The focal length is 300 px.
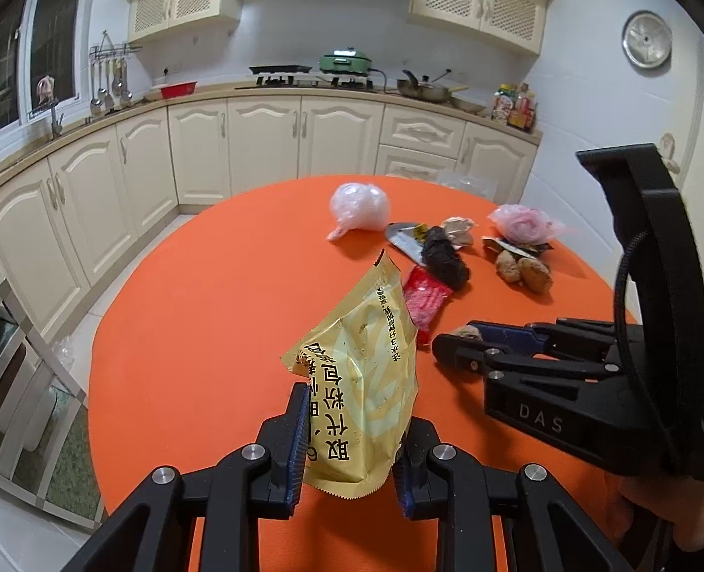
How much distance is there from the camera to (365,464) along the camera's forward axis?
82mm

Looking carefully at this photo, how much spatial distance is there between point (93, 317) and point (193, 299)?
132.9 cm

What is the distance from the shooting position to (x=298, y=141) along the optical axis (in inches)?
59.96

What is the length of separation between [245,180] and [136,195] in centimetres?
65.1

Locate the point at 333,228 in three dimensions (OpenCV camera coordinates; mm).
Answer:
(-20, -61, 332)

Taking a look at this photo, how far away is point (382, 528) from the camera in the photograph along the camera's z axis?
12.4 cm

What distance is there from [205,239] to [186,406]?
0.190m

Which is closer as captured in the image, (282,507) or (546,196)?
(282,507)

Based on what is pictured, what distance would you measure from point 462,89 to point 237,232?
1780 millimetres

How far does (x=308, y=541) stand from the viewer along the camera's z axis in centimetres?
11.6

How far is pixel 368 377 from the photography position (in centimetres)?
9.4

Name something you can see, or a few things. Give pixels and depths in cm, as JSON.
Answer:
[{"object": "yellow pouch", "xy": [363, 385], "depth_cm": 9.3}, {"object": "orange counter", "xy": [186, 345], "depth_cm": 19.9}]

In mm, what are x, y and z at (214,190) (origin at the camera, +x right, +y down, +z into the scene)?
(-844, -601, 1757)

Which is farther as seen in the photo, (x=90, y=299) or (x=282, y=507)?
(x=90, y=299)

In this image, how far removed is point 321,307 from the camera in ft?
0.795

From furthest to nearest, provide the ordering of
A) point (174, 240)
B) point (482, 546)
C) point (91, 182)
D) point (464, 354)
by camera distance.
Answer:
point (91, 182)
point (174, 240)
point (464, 354)
point (482, 546)

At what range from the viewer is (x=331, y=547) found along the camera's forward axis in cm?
11.5

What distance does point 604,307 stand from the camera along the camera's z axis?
11.32 inches
